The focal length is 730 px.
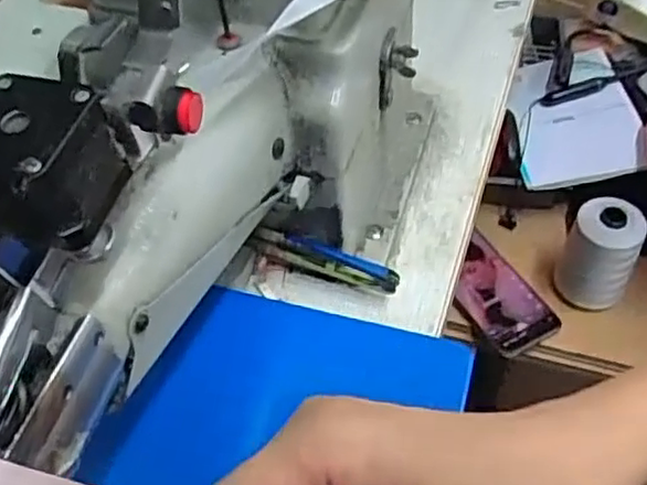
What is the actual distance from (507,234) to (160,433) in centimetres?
50.4

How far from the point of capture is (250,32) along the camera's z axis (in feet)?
1.311

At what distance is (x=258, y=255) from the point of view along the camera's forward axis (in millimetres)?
519

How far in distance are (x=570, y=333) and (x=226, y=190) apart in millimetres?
492

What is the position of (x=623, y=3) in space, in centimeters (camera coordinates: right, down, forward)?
(40.4, -32.2, 99.2)

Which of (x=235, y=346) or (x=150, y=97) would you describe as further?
(x=235, y=346)

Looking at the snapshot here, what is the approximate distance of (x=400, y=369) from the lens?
18.33 inches

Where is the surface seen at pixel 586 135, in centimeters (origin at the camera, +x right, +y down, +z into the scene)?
(30.9, -12.6, 86.6)

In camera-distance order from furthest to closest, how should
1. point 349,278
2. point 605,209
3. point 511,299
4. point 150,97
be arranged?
point 511,299, point 605,209, point 349,278, point 150,97

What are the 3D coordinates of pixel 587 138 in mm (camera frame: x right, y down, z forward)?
(309, -122, 864)

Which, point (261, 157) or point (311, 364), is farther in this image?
point (311, 364)

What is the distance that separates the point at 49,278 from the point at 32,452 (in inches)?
2.62

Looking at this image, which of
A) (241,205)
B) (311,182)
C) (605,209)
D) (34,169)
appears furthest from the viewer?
(605,209)

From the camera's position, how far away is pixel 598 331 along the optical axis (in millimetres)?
752

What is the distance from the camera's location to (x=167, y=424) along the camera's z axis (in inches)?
18.31

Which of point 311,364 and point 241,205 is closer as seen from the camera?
point 241,205

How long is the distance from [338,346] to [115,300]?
0.189 metres

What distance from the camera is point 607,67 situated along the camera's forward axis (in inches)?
35.27

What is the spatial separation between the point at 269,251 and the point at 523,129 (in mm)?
482

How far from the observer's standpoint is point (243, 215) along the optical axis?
394 millimetres

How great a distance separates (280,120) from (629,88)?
62.5 centimetres

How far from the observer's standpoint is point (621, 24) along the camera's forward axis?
3.236 ft

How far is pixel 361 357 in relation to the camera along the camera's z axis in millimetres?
469
